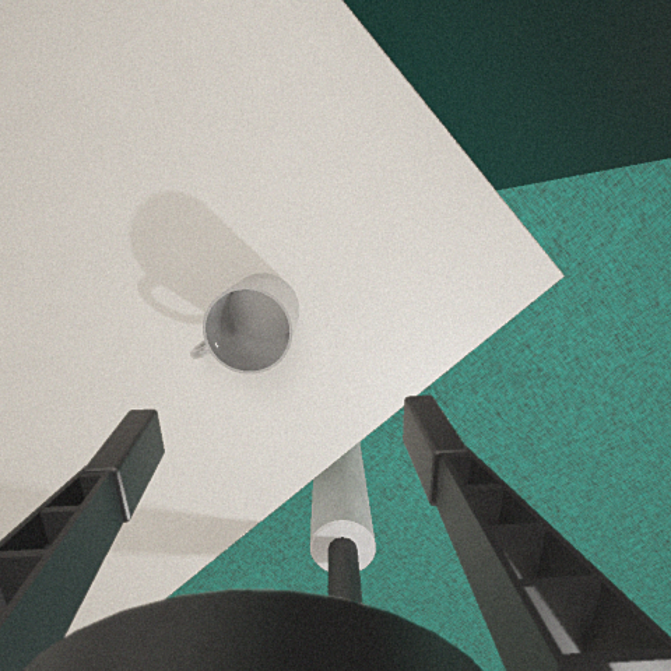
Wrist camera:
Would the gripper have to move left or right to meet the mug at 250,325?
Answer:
Left
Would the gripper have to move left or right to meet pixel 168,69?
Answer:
Left
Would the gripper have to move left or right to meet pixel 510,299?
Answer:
Right
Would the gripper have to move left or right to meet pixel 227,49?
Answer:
Left
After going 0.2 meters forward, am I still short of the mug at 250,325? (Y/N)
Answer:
Y
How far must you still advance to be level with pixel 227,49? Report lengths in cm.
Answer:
Approximately 37.0 centimeters
